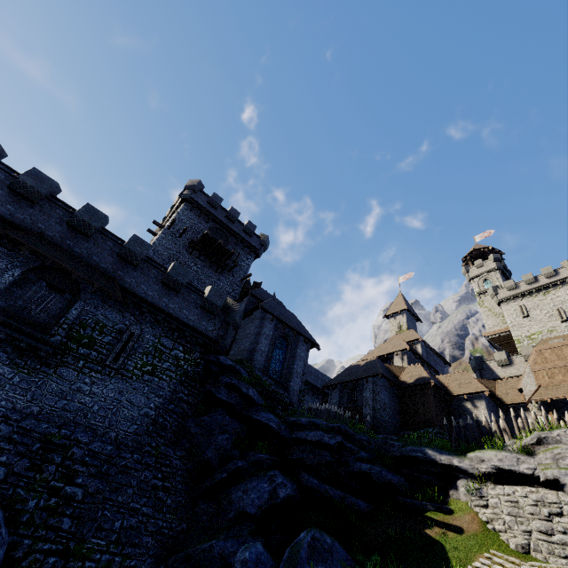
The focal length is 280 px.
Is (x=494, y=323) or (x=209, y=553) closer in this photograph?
(x=209, y=553)

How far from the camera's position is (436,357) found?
3678cm

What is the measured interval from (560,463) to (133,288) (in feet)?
77.4

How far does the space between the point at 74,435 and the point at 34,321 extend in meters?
5.93

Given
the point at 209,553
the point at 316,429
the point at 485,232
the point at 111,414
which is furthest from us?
the point at 485,232

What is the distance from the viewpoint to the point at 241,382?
59.3 feet

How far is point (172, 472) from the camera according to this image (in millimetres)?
14617

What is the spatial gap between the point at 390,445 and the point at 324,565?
8.49 metres

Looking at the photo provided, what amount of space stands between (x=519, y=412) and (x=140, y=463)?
94.8ft

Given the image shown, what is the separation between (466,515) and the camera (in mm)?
13703

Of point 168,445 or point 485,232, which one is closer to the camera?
point 168,445

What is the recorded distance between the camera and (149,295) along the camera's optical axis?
58.3 feet

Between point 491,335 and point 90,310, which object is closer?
point 90,310

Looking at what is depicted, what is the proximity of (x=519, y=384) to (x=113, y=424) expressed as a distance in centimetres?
2857

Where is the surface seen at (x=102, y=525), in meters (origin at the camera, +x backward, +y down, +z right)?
(-12.11, 10.31, -7.74)

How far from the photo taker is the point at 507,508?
12.9 meters

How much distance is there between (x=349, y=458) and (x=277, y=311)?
1251 centimetres

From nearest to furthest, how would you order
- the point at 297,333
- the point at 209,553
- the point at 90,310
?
the point at 209,553 → the point at 90,310 → the point at 297,333

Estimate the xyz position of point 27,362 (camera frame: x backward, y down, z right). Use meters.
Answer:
(-13.15, 3.64, -11.90)

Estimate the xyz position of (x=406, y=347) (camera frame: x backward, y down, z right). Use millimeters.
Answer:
(-31953, 7140, 13830)

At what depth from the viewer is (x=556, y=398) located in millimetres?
20094

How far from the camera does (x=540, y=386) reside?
21.5 meters

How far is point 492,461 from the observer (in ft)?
47.2
